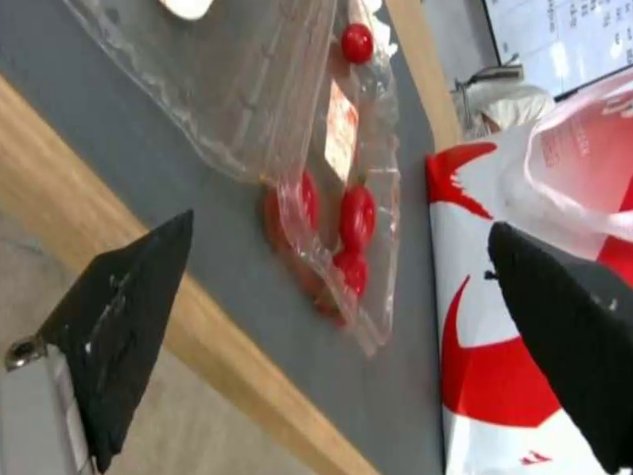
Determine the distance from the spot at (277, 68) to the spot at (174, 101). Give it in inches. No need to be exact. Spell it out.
three inches
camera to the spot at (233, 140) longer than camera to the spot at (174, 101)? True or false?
true
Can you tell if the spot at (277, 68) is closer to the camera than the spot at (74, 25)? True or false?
false
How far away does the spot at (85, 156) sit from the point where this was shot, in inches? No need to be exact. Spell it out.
five inches
